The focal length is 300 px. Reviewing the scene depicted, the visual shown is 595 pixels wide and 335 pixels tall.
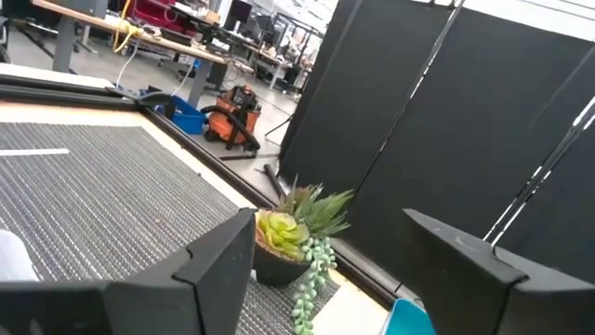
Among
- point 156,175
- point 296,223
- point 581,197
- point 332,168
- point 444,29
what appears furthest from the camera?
point 332,168

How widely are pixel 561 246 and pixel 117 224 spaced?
202.6 cm

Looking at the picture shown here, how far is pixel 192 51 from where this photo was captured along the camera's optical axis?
2.519 metres

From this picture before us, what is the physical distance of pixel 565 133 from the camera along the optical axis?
1.506 metres

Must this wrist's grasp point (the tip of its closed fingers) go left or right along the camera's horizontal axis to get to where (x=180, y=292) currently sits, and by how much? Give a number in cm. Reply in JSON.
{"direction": "left", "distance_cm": 3.2}

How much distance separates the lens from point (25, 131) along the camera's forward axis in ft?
1.385

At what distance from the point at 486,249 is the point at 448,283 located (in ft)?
0.043

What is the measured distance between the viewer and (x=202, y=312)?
62 millimetres

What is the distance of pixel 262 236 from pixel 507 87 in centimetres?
185.7

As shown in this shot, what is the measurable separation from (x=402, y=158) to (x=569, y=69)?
0.952 m

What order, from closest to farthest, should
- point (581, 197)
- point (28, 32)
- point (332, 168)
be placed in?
point (581, 197) < point (332, 168) < point (28, 32)

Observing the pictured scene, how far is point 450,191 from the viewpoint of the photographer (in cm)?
181.4

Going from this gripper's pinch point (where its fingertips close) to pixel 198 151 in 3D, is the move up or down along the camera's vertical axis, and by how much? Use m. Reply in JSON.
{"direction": "up", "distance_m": 0.053}

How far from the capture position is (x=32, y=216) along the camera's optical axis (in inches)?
11.92

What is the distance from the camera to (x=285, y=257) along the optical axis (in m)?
0.325

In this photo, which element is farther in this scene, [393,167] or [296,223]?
[393,167]

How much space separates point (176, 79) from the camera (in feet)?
13.093

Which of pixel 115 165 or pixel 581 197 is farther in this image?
pixel 581 197

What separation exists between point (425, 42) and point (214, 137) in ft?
6.775

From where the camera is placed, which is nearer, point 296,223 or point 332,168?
point 296,223

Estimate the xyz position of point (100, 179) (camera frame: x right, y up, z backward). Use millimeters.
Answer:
(-268, -14, -402)

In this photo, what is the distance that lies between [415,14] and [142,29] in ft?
6.306

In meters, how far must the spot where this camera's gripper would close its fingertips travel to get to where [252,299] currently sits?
0.262

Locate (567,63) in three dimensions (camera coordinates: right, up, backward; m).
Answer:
(1.362, 0.533, -1.502)

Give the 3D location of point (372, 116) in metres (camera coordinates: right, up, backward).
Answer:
(0.534, 0.379, -2.180)

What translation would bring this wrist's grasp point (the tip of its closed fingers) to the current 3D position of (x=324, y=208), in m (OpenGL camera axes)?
(0.020, -0.029, -0.251)

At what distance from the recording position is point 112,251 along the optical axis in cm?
30.7
